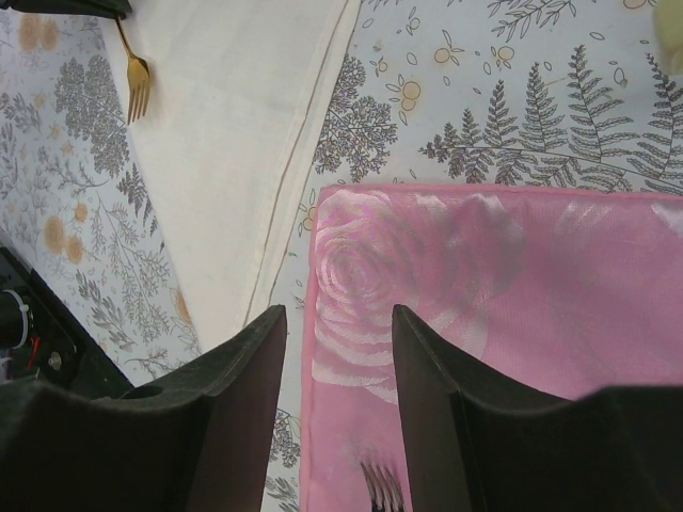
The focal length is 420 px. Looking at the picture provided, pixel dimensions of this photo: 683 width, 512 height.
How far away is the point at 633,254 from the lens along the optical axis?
177 mm

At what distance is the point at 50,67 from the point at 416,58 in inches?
15.65

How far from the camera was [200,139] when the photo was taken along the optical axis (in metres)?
0.32

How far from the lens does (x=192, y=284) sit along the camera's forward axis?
336mm

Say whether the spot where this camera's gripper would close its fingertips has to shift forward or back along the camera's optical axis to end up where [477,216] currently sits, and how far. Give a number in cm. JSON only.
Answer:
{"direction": "forward", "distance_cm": 5.9}

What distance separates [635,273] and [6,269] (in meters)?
0.60

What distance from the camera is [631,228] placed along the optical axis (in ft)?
0.57

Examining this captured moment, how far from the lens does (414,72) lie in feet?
0.78

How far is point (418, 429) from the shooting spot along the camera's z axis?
9.8 centimetres

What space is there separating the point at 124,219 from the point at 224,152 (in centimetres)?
13.4

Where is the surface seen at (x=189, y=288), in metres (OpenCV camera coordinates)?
(-0.123, 0.022, 0.338)

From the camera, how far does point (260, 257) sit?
300mm

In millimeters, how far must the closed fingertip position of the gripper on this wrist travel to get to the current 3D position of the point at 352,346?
110

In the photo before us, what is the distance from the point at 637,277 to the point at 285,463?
0.816 ft

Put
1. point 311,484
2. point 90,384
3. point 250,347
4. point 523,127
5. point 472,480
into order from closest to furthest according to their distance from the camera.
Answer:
point 472,480, point 250,347, point 523,127, point 311,484, point 90,384

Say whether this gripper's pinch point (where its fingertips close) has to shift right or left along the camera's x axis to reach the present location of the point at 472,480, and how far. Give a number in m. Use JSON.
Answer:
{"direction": "right", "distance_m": 0.021}

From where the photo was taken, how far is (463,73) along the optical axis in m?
0.23

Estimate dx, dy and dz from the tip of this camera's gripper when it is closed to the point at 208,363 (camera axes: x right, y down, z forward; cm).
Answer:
(-2.8, 0.3, -5.8)

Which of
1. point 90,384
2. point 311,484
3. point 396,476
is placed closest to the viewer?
point 396,476

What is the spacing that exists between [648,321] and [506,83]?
132 mm

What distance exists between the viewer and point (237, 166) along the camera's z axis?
30.7cm

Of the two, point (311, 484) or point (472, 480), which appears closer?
point (472, 480)

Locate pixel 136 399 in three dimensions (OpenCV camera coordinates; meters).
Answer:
(-0.033, 0.023, 0.068)

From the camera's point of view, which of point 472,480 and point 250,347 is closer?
point 472,480

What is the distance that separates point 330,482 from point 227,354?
21.5cm

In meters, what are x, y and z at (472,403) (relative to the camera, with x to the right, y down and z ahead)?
(0.020, 0.022, 0.064)

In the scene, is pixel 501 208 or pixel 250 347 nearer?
pixel 250 347
